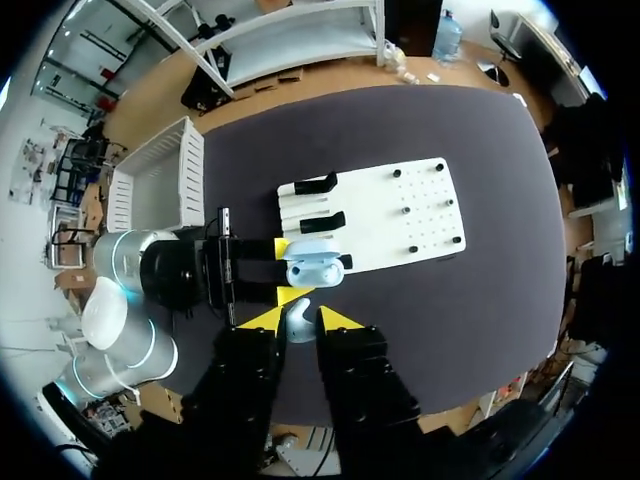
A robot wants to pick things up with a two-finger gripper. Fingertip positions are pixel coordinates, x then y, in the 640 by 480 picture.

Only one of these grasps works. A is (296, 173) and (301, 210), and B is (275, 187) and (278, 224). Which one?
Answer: A

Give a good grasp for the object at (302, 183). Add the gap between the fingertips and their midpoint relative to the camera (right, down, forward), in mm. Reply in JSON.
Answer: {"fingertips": [[316, 176], [319, 199]], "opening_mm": 40, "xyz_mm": [16, -72, 328]}

